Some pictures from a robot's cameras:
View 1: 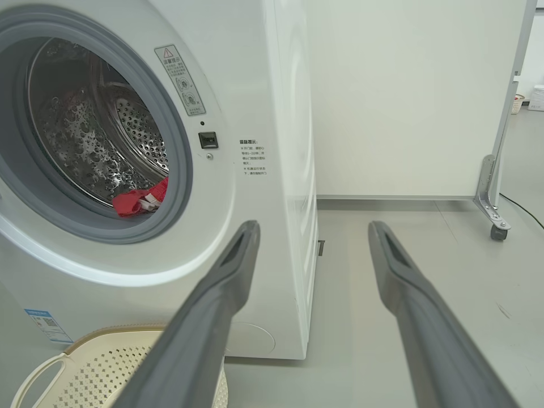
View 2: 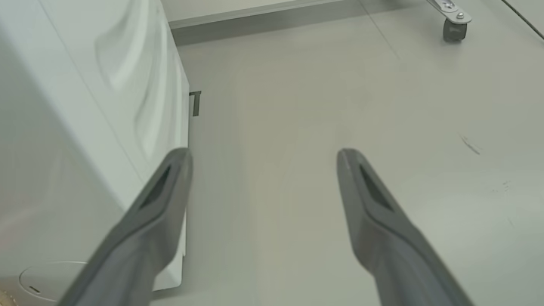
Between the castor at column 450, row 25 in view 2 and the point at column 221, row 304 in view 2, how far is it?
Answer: Around 69.2cm, point to point.
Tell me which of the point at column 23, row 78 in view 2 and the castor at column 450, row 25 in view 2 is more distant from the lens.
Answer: The castor at column 450, row 25 in view 2 is deeper.
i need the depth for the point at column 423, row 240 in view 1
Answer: Close to 83.4cm.
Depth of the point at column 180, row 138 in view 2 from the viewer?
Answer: Its depth is about 61.2cm.
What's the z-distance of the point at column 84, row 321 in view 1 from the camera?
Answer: Roughly 55.0cm from the viewpoint.
